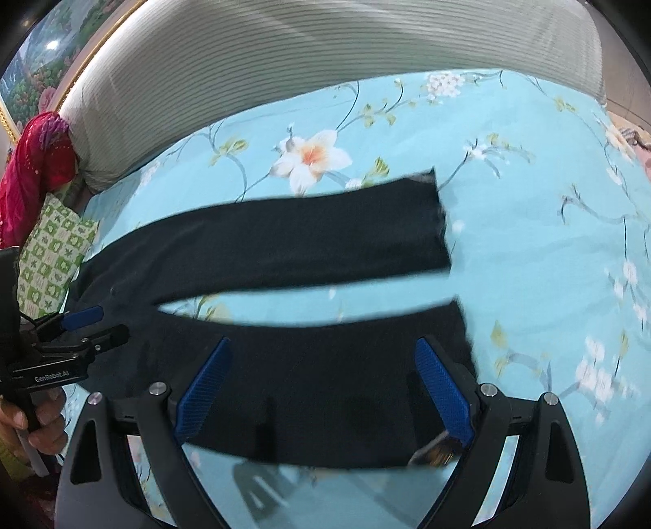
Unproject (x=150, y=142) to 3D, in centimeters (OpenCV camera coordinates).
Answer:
(-40.1, -29.6, 42.3)

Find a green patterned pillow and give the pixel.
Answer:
(53,256)

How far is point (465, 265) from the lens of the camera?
17.3 cm

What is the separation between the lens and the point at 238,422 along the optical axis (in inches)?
6.49

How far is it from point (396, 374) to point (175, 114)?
1.882ft

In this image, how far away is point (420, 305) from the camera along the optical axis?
0.173 metres

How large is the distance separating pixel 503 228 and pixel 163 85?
1.940 ft

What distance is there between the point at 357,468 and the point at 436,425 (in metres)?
0.061

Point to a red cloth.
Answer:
(36, 171)

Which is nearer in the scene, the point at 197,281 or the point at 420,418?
the point at 420,418

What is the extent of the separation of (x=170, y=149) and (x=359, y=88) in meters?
0.410

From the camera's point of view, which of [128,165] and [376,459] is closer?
[376,459]

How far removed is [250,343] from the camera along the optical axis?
0.193 metres

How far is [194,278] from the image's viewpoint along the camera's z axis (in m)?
0.247

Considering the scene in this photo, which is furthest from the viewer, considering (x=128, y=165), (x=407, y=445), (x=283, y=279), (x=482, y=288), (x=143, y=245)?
(x=128, y=165)

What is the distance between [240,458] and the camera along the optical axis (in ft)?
0.505

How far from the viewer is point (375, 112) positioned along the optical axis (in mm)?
283

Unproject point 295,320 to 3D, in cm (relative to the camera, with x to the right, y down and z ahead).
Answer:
(-2.3, 4.2, 20.4)

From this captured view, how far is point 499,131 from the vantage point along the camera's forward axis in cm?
21.2
